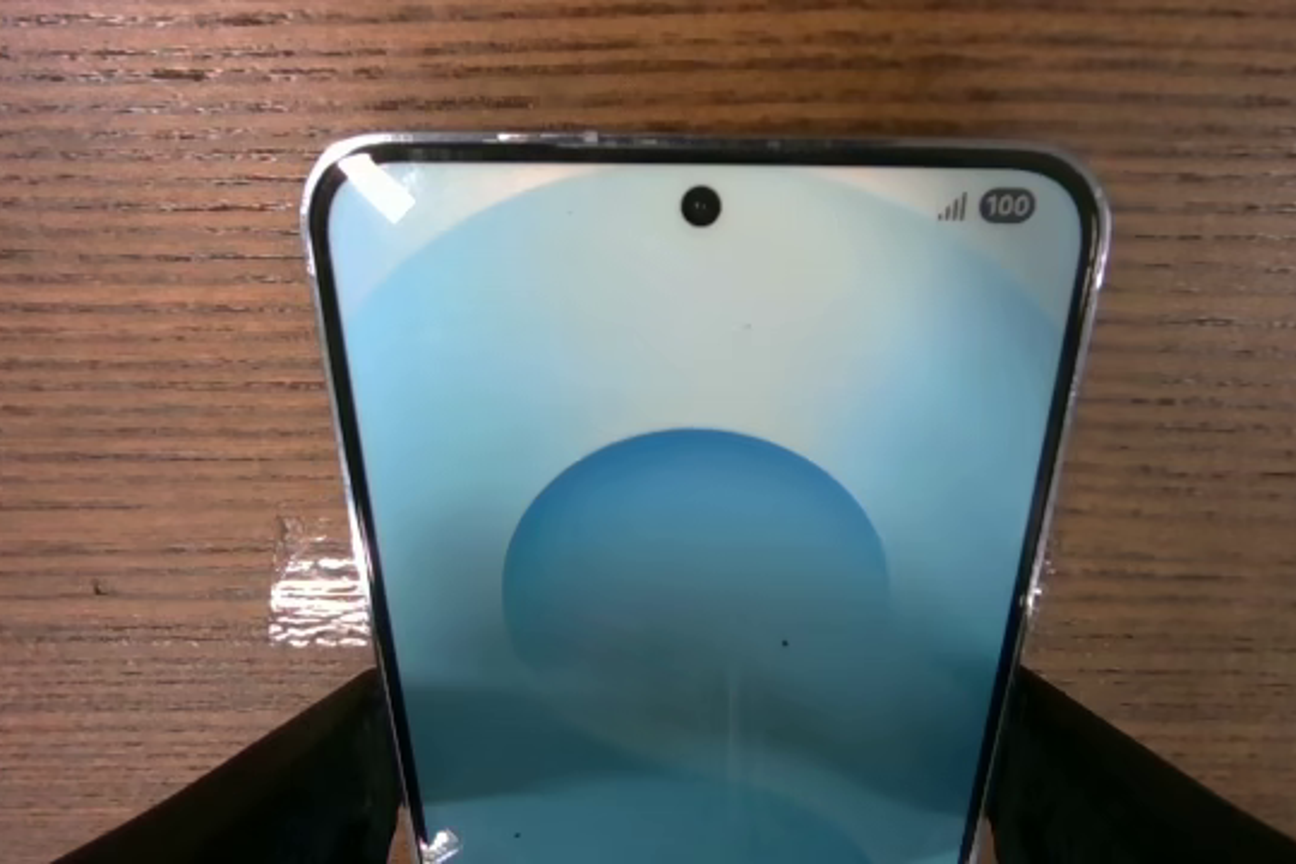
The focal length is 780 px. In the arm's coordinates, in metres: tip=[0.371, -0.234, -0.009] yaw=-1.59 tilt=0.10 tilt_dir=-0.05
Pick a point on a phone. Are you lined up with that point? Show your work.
Phone: pixel (706, 351)
Where the gripper would land: (687, 710)
Offset right in the picture ≈ 0.001 m
Offset up in the picture ≈ 0.048 m
Picture right, in the arm's axes = (cos(yaw), sin(yaw)) = (cos(-1.59), sin(-1.59)) = (-0.019, -1.000)
Picture up, in the arm's axes = (-sin(yaw), cos(yaw)) = (1.000, -0.019)
Move = offset right · picture right + offset up · picture up = 0.001 · (-0.019, -1.000) + 0.048 · (1.000, -0.019) = (0.048, -0.002) m
Target = tip + move = (0.371, -0.234) + (0.048, -0.002) = (0.419, -0.236) m
Distance to move = √(0.048² + (-0.002)²) = 0.048 m
Lined up (within 0.02 m)? 0.048 ≥ 0.02, so no
